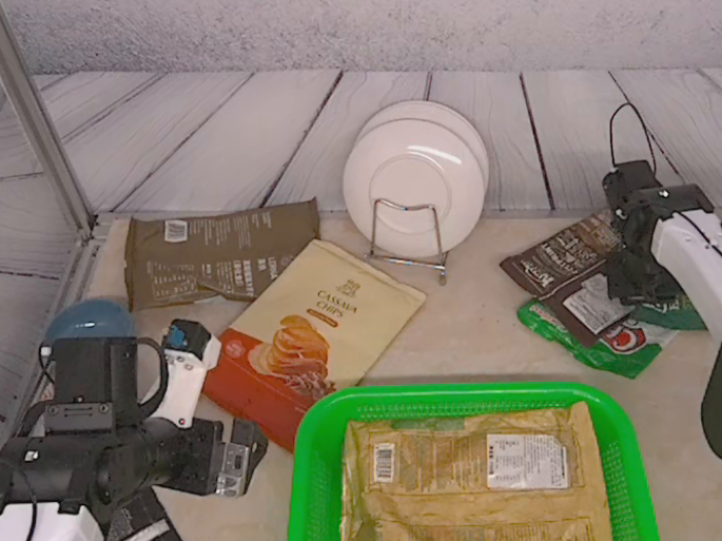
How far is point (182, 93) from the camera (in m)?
1.103
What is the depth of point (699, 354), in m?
1.062
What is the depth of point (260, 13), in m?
1.017
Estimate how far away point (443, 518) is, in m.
0.876
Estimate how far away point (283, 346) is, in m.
1.064
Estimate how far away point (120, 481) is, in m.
0.566
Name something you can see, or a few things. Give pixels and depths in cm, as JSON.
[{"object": "tan kraft chips bag", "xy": [493, 505], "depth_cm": 88.6}, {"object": "white plate", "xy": [415, 179], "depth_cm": 108.7}, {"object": "wire plate stand", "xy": [442, 264], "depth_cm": 114.4}, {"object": "olive brown Lerna bag", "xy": [221, 254], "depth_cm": 117.1}, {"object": "cassava chips bag", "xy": [324, 320], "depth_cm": 107.9}, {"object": "blue bowl", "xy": [92, 321], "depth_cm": 106.6}]
